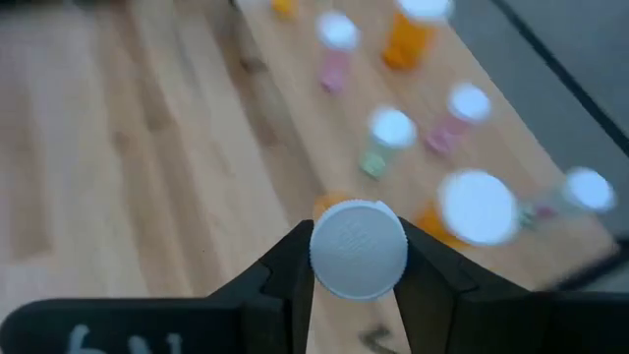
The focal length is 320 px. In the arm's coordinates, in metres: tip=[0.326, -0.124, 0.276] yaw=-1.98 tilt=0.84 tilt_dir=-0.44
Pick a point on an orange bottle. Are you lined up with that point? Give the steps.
Orange bottle: pixel (358, 249)
Going straight down, the gripper lands at: (348, 232)
Offset right in the image ≈ -0.001 m
Offset up in the image ≈ -0.011 m
Image right, in the arm's axes = (cos(yaw), sin(yaw)) = (cos(-1.98), sin(-1.98)) = (-0.398, -0.917)
Image up, in the arm's axes = (-sin(yaw), cos(yaw)) = (0.917, -0.398)
Move = offset right × image right + offset up × image up = -0.001 × (-0.398, -0.917) + (-0.011) × (0.917, -0.398) = (-0.010, 0.005) m
Target = tip + move = (0.326, -0.124) + (-0.010, 0.005) = (0.316, -0.119) m
Length of the move = √((-0.010)² + 0.005²) = 0.011 m
Lined up (within 0.02 m)? 0.011 < 0.02, so yes
